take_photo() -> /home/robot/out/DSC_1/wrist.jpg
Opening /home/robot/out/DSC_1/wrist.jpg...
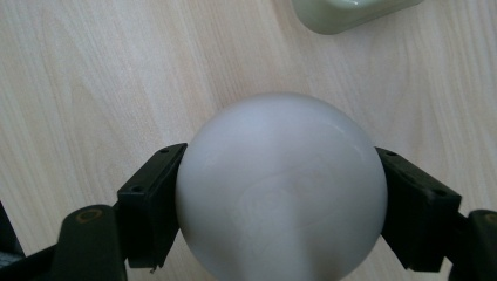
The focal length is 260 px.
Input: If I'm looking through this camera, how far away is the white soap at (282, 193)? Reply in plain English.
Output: 6.3 centimetres.
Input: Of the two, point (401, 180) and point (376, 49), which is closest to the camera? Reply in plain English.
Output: Point (401, 180) is closest.
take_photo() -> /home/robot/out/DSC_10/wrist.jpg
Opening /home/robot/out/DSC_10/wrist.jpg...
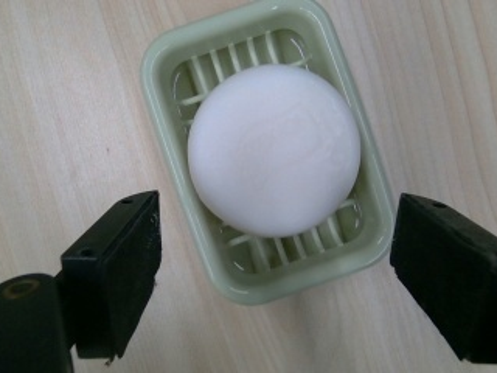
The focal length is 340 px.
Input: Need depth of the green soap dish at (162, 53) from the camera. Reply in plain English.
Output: It's about 13.9 centimetres away.
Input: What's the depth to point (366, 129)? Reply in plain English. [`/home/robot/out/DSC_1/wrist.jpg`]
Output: Its depth is about 15.3 centimetres.
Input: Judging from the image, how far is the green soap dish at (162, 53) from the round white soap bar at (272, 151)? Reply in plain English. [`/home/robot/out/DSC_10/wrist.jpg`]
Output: Straight line: 6.5 centimetres.
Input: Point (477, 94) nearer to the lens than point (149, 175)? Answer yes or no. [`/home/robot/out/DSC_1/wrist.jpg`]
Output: no
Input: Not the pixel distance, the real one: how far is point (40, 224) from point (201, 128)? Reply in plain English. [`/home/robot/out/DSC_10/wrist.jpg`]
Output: roughly 11.3 centimetres
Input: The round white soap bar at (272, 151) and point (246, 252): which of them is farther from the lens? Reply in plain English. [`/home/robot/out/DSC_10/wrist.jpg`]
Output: The farther one is point (246, 252).
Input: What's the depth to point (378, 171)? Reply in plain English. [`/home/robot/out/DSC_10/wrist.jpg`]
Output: 14.4 centimetres, roughly.
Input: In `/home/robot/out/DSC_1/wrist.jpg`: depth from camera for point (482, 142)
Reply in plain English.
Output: Looks like 15.5 centimetres.
